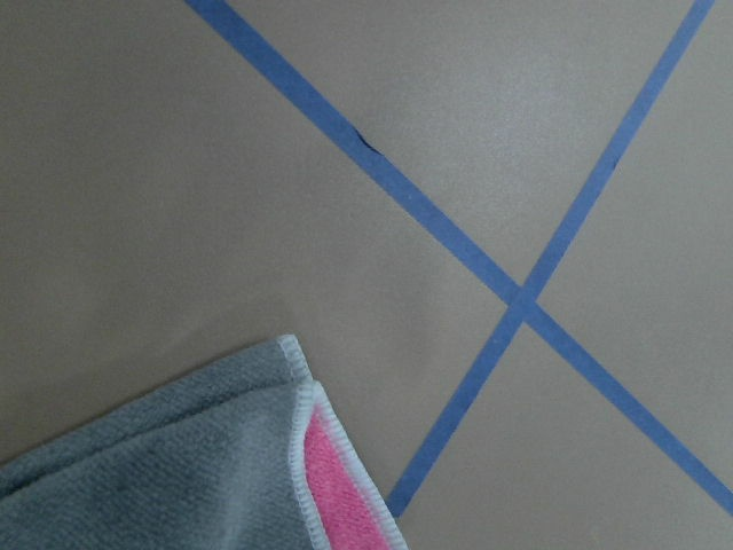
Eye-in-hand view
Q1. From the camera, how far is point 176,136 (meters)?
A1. ~0.175 m

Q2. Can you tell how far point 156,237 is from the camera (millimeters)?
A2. ~174 mm

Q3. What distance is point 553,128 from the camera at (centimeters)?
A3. ~23.4 cm

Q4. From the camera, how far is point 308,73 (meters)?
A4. ~0.191 m

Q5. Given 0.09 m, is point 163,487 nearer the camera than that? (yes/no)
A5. no

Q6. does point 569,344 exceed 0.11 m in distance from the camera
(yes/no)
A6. yes

